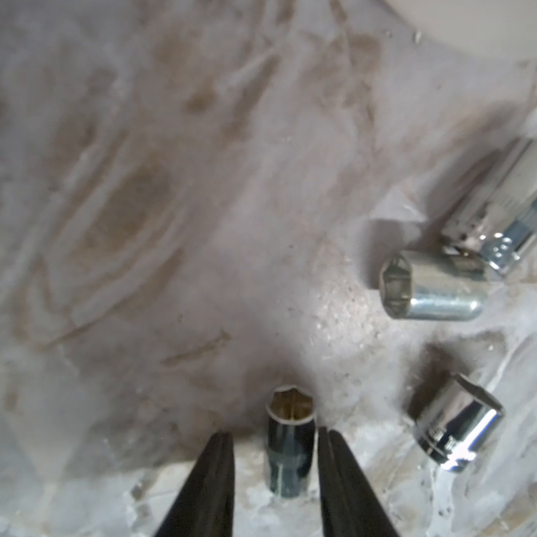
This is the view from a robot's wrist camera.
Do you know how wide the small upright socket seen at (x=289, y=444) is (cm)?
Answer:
About 1.3 cm.
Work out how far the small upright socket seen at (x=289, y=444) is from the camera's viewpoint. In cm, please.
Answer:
Close to 8.8 cm.
